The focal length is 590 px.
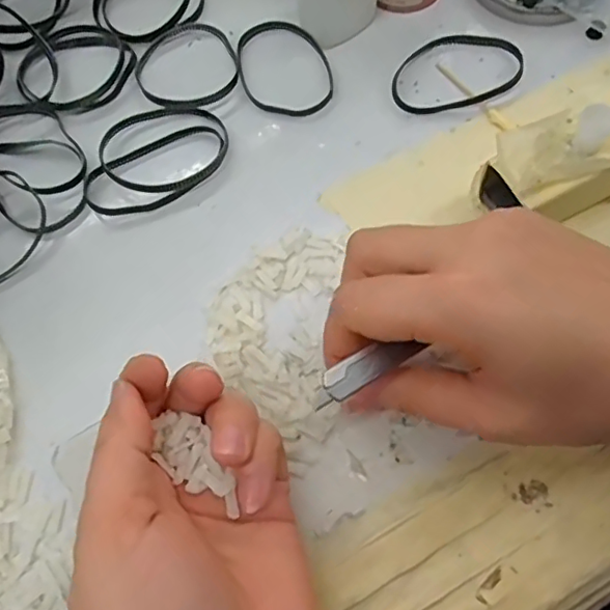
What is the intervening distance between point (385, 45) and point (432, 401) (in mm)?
213

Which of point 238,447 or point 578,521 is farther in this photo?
point 578,521

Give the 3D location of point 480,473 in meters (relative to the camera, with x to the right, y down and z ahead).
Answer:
(0.069, 0.066, 0.231)

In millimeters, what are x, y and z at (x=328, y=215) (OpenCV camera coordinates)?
(11, -43, 282)

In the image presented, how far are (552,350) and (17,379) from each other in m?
0.214

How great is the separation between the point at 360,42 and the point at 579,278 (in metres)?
0.207

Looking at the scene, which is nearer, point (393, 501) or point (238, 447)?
point (238, 447)

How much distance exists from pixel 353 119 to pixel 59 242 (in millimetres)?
159

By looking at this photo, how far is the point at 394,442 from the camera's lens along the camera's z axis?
0.238 meters

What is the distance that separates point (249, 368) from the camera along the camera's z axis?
0.823 ft

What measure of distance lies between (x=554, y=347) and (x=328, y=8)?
22.4 centimetres

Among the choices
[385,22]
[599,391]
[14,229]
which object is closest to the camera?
[599,391]

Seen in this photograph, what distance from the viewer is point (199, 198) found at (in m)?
0.292

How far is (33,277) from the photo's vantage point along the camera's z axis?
10.94 inches

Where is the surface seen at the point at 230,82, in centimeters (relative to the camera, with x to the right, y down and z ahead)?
(-4.0, -11.9, 31.6)

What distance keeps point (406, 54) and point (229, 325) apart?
181 mm

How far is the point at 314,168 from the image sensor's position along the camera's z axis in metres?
0.295

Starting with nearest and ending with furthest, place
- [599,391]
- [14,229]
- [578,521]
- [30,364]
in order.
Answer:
[599,391] < [578,521] < [30,364] < [14,229]

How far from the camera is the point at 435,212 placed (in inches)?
10.93

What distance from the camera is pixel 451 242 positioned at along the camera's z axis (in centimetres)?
18.7

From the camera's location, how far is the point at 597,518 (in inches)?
8.69

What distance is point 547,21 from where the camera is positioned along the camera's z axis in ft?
1.049

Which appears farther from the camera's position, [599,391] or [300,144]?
[300,144]
